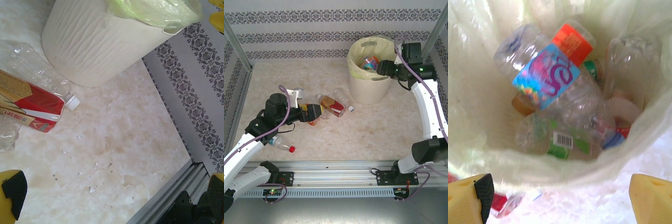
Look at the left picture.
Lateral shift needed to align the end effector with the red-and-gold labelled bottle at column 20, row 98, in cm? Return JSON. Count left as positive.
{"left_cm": 15.6}
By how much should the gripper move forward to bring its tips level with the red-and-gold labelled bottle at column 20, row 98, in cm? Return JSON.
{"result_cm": 20.7}
